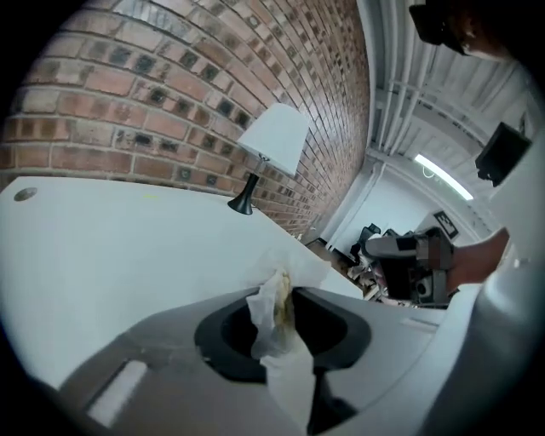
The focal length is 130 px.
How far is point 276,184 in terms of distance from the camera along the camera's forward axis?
2.364ft

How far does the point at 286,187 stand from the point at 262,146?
52.7 cm

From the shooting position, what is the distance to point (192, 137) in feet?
0.960

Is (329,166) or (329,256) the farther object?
(329,256)

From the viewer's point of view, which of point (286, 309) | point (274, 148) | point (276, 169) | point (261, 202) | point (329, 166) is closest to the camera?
point (286, 309)

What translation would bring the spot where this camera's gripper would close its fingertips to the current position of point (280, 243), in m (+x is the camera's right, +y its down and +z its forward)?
(0.003, 0.012, 0.267)

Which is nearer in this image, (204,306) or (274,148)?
(204,306)

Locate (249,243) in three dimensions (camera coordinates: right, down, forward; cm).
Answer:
(-6.6, 5.0, 29.8)

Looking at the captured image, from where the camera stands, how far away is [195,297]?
5.06 inches

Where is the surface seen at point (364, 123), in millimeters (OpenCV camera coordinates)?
(1158, -1294, 1258)

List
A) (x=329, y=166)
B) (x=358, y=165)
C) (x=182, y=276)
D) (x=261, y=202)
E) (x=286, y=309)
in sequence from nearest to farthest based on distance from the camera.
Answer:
(x=286, y=309) → (x=182, y=276) → (x=261, y=202) → (x=329, y=166) → (x=358, y=165)

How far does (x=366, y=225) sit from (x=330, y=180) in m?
2.081

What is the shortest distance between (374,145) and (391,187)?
112.7 cm

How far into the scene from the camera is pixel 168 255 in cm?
15.3

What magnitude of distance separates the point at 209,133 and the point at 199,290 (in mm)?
415

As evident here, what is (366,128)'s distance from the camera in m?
1.395

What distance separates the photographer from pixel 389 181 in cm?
246.1

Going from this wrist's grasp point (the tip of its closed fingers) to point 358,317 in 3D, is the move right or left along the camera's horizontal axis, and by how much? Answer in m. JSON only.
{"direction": "right", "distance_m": 0.036}

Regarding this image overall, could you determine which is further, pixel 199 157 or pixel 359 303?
pixel 199 157

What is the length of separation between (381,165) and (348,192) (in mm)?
996

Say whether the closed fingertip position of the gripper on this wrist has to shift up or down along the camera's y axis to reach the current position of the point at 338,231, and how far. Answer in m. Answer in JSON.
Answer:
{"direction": "down", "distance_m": 0.176}

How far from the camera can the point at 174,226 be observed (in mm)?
207

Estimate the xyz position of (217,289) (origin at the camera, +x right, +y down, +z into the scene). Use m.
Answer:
(-0.081, 0.093, 0.155)

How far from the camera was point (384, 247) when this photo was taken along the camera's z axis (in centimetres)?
15.4

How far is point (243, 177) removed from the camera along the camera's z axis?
1.735 ft

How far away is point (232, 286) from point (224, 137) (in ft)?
1.422

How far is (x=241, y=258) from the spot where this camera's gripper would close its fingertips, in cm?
14.9
